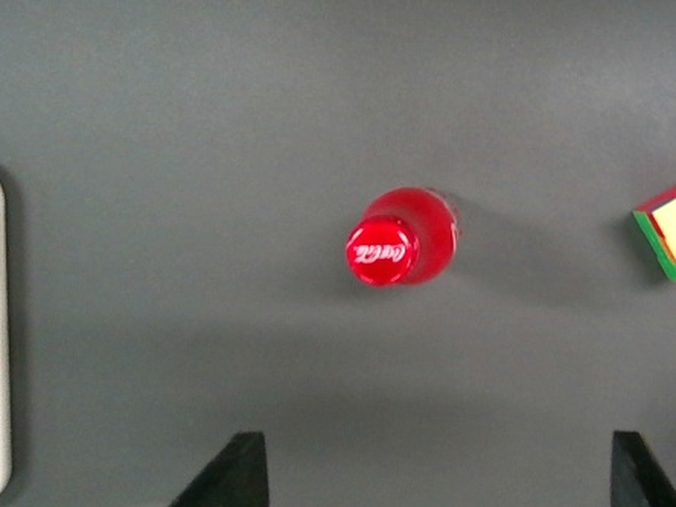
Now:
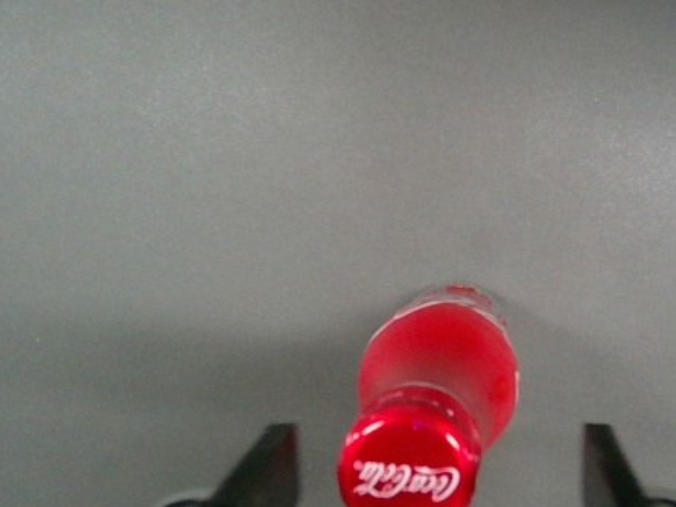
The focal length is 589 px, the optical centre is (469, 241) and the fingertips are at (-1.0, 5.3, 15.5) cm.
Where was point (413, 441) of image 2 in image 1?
[381, 234]
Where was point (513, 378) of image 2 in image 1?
[450, 229]
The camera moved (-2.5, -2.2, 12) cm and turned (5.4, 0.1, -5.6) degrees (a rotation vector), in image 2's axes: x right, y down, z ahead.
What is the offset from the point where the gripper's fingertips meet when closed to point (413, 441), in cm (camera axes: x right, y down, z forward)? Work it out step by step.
Match in image 1: (381, 234)
Lens distortion: small
Without the rotation = (381, 234) rotated by (-5.4, -0.1, 5.6) degrees = (378, 281)
Disparity in y = 281 - 441 = -160 px
Pixels from centre = 281 - 241 = 40 px
Depth = (focal length × move down - pixels from centre × move ahead) / disparity = (589 × (-2.2) - 40 × 12) / (-160) = (-1295.8 - 480) / (-160) = -1775.8 / (-160) = 11.1 cm
Right of the camera = (x - centre x) × depth / focal length = (413 - 469) × 11.1 / 589 = -1.1 cm
Down from the camera = (y - centre y) × depth / focal length = (441 - 241) × 11.1 / 589 = 3.8 cm
Offset = (right, down, depth) - fingertips = (-1.1, 3.8, 11.1) - (-1.0, 5.3, 15.5) = (-0.1, -1.5, -4.4) cm
Between the fingers? no
